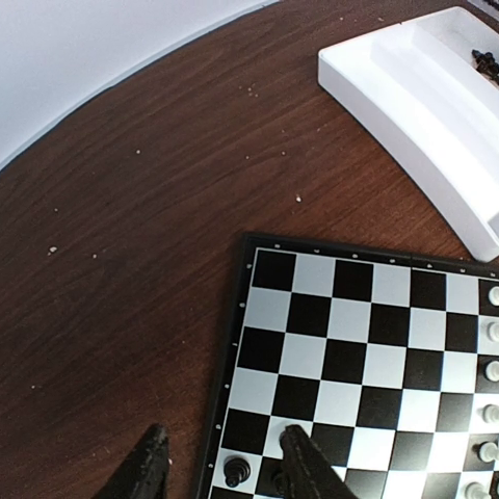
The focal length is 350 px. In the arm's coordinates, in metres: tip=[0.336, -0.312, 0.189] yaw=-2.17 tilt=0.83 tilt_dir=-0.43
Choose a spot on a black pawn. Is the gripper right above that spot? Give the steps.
Black pawn: at (237, 468)
Where the gripper would land: (263, 414)
Error right in the image: about -0.019 m
Error up in the image: about -0.042 m
Image right, in the arm's axes = (cos(yaw), sin(yaw)) = (cos(-2.17), sin(-2.17)) = (-0.564, -0.826)
Image up, in the arm's axes = (-sin(yaw), cos(yaw)) = (0.826, -0.564)
Move = error right * image right + error up * image up = -0.019 * (-0.564, -0.826) + (-0.042) * (0.826, -0.564) = (-0.024, 0.039) m
Target = tip + move = (0.336, -0.312) + (-0.024, 0.039) = (0.312, -0.273) m
Distance to move = sqrt((-0.024)^2 + 0.039^2) = 0.046 m
Lined up (within 0.02 m)? 0.046 >= 0.02, so no
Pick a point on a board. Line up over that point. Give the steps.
Board: at (360, 345)
Where the gripper would land: (263, 414)
Error right in the image: about 0.074 m
Error up in the image: about 0.048 m
Image right, in the arm's axes = (cos(yaw), sin(yaw)) = (cos(-2.17), sin(-2.17)) = (-0.564, -0.826)
Image up, in the arm's axes = (-sin(yaw), cos(yaw)) = (0.826, -0.564)
Move = error right * image right + error up * image up = 0.074 * (-0.564, -0.826) + 0.048 * (0.826, -0.564) = (-0.002, -0.088) m
Target = tip + move = (0.336, -0.312) + (-0.002, -0.088) = (0.334, -0.400) m
Distance to move = sqrt((-0.002)^2 + (-0.088)^2) = 0.088 m
Lined up before the move (within 0.02 m)? 0.088 >= 0.02, so no
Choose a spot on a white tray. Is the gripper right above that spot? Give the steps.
White tray: at (466, 137)
Where the gripper would land: (263, 414)
Error right in the image: about 0.226 m
Error up in the image: about 0.242 m
Image right, in the arm's axes = (cos(yaw), sin(yaw)) = (cos(-2.17), sin(-2.17)) = (-0.564, -0.826)
Image up, in the arm's axes = (-sin(yaw), cos(yaw)) = (0.826, -0.564)
Move = error right * image right + error up * image up = 0.226 * (-0.564, -0.826) + 0.242 * (0.826, -0.564) = (0.072, -0.323) m
Target = tip + move = (0.336, -0.312) + (0.072, -0.323) = (0.408, -0.635) m
Distance to move = sqrt(0.072^2 + (-0.323)^2) = 0.331 m
Lined up (within 0.02 m)? 0.331 >= 0.02, so no
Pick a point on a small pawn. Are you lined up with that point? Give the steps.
Small pawn: at (496, 371)
Where the gripper would land: (263, 414)
Error right in the image: about 0.187 m
Error up in the image: about 0.013 m
Image right, in the arm's axes = (cos(yaw), sin(yaw)) = (cos(-2.17), sin(-2.17)) = (-0.564, -0.826)
Image up, in the arm's axes = (-sin(yaw), cos(yaw)) = (0.826, -0.564)
Move = error right * image right + error up * image up = 0.187 * (-0.564, -0.826) + 0.013 * (0.826, -0.564) = (-0.095, -0.162) m
Target = tip + move = (0.336, -0.312) + (-0.095, -0.162) = (0.241, -0.474) m
Distance to move = sqrt((-0.095)^2 + (-0.162)^2) = 0.188 m
Lined up (within 0.02 m)? 0.188 >= 0.02, so no
